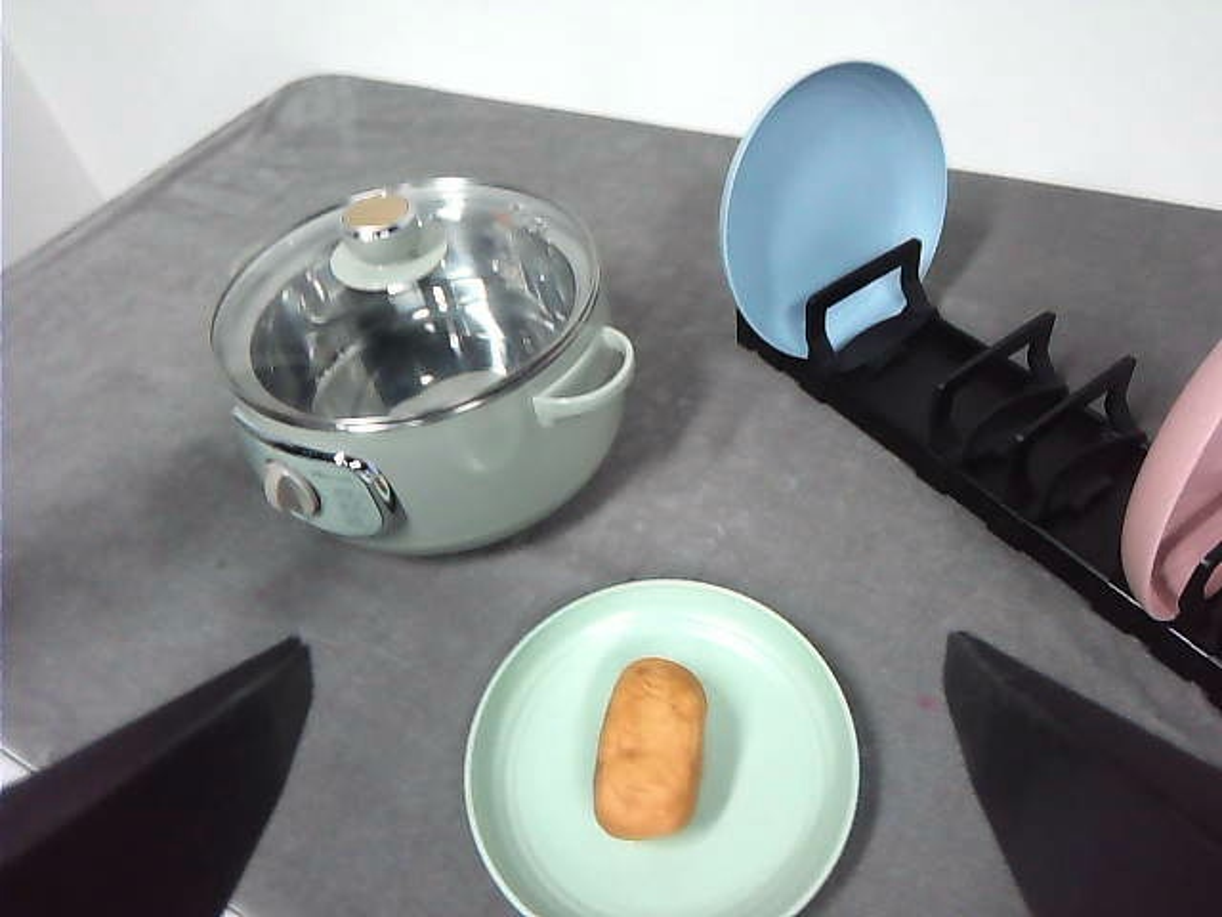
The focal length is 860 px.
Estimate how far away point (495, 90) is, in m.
1.001
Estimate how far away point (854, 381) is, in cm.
62.1
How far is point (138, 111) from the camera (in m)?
1.332
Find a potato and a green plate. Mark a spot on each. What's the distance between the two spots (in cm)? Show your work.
Potato: at (652, 744), depth ≈ 41.2 cm
Green plate: at (760, 845), depth ≈ 42.4 cm
Offset across the image ≈ 7.5 cm
Depth offset = 42.4 − 41.2 = 1.2 cm
Total distance = √(offset across the image² + depth offset²) = √(7.5² + 1.2²) = 7.6 cm
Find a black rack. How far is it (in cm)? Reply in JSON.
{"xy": [990, 428], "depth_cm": 56.4}
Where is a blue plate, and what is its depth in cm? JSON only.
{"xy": [837, 172], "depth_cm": 61.4}
